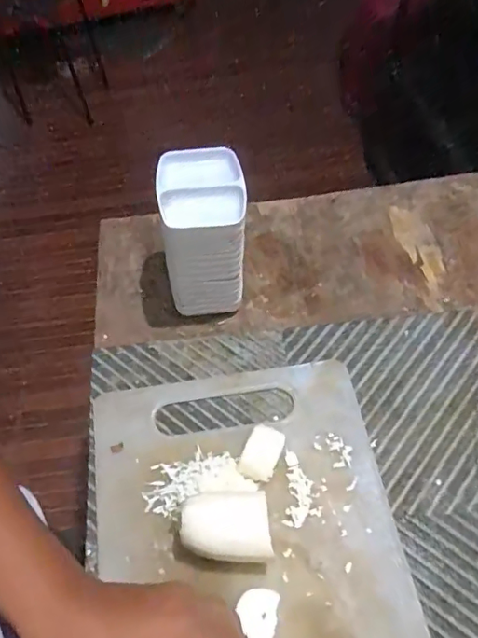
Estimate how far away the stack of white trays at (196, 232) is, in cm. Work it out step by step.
Edge pixels: (198, 149), (211, 316)
Physical span ≈ 17.3 cm
Apparent span = √((211 − 198)² + (316 − 149)²) = 168 px
Focal length ≈ 520 px
Distance from the camera = focal length × physical span ÷ apparent span = 520 × 17.3 ÷ 168 = 53.5 cm
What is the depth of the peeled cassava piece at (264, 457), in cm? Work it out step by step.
Edge pixels: (273, 427), (250, 479)
Physical span ≈ 5.0 cm
Apparent span = √((273 − 250)² + (479 − 427)²) = 57 px
Distance from the camera = focal length × physical span ÷ apparent span = 520 × 5.0 ÷ 57 = 45.6 cm
